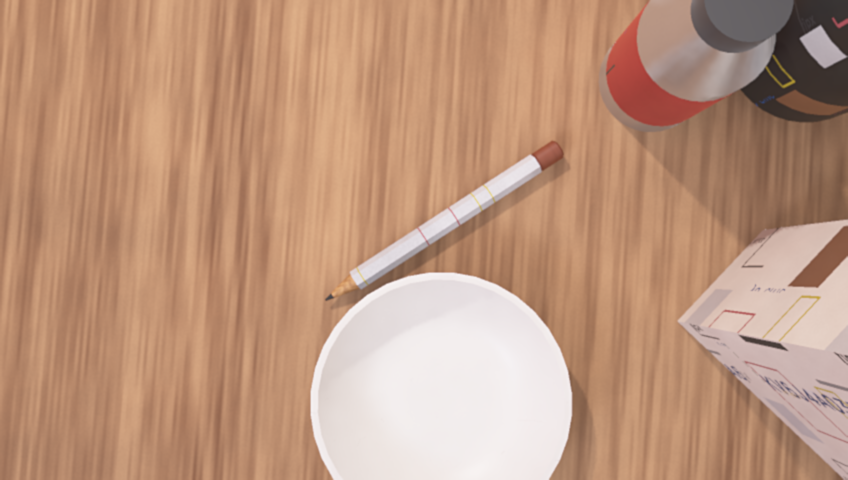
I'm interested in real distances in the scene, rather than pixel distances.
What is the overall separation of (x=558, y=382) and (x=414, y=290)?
0.076 meters

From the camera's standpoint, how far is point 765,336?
0.265m

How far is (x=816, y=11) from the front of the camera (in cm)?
27.7

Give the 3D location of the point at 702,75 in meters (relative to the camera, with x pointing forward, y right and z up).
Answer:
(0.277, 0.103, 0.061)

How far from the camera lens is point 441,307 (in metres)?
0.347

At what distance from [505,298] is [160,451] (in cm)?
17.8

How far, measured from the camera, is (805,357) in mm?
246

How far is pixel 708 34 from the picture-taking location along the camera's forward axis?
0.258 metres

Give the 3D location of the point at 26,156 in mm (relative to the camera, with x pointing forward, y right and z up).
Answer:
(360, -191, 40)

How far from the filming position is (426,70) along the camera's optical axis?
36.2 cm

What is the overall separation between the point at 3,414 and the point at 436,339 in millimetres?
208

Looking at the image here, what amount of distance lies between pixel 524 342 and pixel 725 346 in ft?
0.282

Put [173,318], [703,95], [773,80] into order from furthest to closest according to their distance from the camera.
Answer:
[173,318], [773,80], [703,95]

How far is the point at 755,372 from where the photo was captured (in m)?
0.317

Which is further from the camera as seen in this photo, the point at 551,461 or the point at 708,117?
the point at 708,117

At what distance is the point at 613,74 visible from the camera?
33.4 centimetres

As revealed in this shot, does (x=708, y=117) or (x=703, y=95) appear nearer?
(x=703, y=95)
